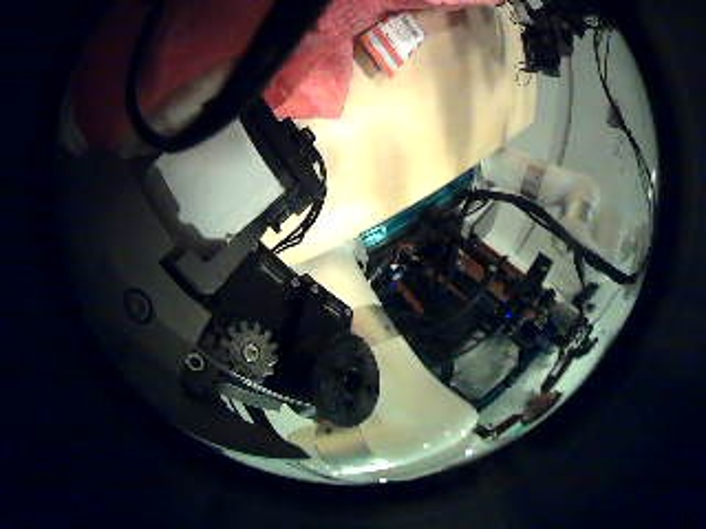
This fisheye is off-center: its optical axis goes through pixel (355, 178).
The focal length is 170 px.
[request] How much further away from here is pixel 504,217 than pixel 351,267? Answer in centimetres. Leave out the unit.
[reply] 82.9
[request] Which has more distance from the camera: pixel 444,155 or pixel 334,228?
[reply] pixel 444,155
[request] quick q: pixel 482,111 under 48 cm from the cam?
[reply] yes
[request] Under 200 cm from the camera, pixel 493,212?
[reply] yes
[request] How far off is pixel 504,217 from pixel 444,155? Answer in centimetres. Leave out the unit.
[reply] 137.7
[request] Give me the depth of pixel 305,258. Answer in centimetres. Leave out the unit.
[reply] 18.8
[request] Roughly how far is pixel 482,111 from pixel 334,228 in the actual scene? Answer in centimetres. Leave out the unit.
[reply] 29.3
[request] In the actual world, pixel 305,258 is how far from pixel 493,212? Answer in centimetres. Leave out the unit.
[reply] 136.2
